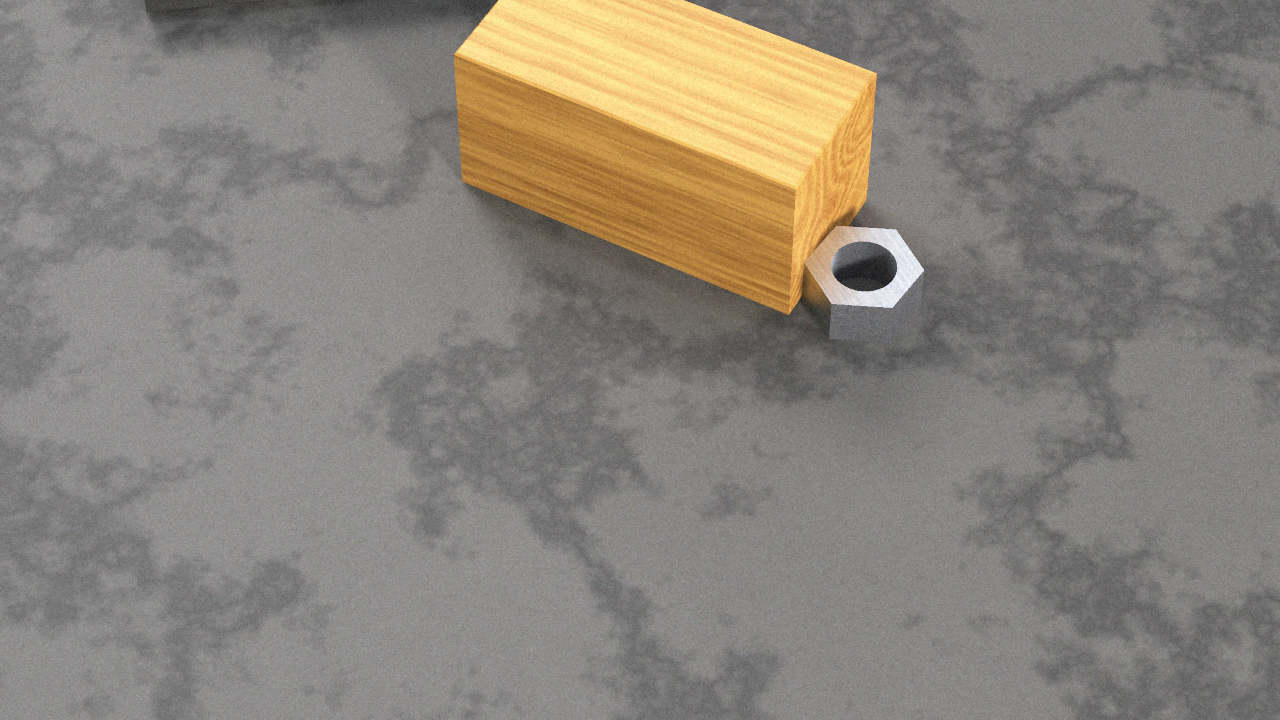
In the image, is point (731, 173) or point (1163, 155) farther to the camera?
point (1163, 155)

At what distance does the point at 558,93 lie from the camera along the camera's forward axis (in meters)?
0.75

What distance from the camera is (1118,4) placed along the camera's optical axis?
83.9cm

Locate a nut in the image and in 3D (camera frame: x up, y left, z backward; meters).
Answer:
(863, 261), at (0.025, -0.056, -0.772)

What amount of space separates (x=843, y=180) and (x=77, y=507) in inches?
7.99

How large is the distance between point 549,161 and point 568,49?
0.03 m

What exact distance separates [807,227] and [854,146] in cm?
2.6

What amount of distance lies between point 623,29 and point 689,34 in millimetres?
16

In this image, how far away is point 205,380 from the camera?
0.76 metres

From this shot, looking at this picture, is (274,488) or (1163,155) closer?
(274,488)

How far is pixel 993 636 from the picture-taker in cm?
70.8

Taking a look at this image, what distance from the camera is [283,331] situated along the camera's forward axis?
76.6cm

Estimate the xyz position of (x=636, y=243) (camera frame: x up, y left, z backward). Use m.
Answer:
(0.029, 0.001, -0.779)

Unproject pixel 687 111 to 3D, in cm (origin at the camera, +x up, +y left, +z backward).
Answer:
(6.0, -1.1, -74.8)

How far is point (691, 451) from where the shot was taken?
2.435 feet

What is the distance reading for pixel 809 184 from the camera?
29.19 inches

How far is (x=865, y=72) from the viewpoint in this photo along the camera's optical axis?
75.7 cm
